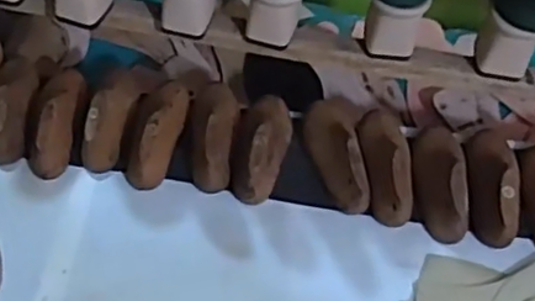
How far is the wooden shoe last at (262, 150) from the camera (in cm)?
76.0
